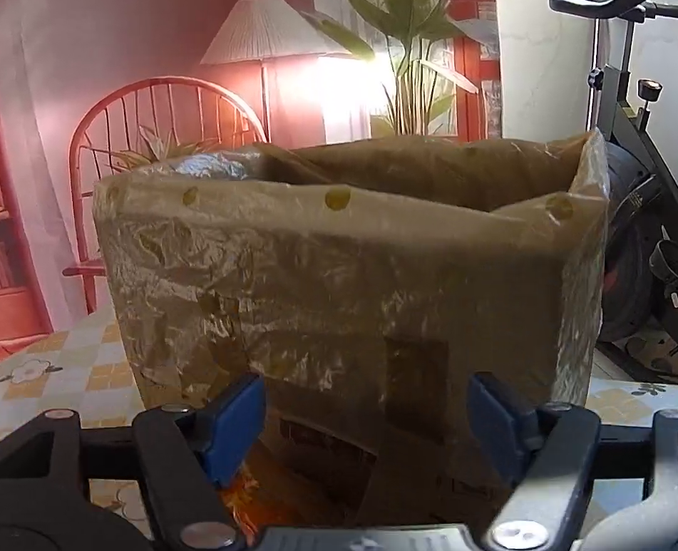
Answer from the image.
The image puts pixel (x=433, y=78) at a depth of 1015 millimeters.
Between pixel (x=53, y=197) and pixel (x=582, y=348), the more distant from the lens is pixel (x=53, y=197).
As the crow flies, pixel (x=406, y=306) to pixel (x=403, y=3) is 922 millimeters.
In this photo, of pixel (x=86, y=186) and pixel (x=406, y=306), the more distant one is pixel (x=86, y=186).
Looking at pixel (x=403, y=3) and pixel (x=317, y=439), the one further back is pixel (x=403, y=3).
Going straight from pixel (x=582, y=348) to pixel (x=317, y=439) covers 142 millimeters.
